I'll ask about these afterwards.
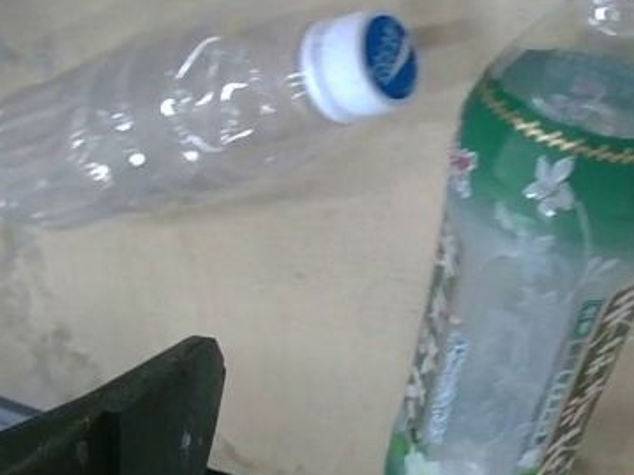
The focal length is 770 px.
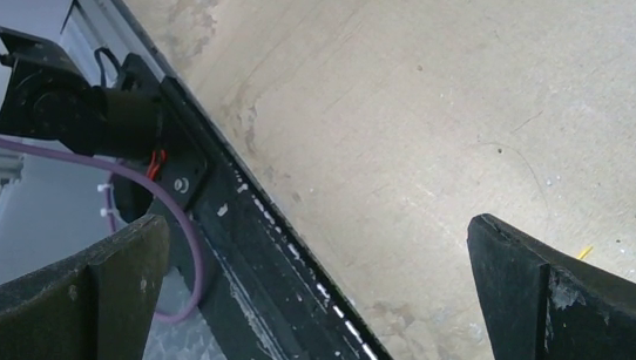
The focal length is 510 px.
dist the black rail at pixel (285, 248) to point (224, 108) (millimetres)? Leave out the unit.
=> 141
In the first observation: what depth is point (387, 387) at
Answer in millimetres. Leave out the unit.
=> 337
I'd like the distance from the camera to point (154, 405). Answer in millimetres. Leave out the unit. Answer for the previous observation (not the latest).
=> 119
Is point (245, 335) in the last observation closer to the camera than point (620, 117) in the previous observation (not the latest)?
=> No.
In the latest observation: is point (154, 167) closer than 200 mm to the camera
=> No.
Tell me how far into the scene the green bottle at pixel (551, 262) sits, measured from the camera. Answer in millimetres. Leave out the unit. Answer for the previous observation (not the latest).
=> 178
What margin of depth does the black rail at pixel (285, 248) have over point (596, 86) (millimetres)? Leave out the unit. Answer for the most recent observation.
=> 129
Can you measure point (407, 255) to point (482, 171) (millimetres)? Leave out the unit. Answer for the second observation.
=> 67
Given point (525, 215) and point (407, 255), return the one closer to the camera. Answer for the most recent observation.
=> point (525, 215)
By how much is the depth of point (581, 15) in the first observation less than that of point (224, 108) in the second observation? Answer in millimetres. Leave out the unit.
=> 261
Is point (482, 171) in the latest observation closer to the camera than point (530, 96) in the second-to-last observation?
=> No.
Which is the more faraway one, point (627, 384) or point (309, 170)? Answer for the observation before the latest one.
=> point (309, 170)
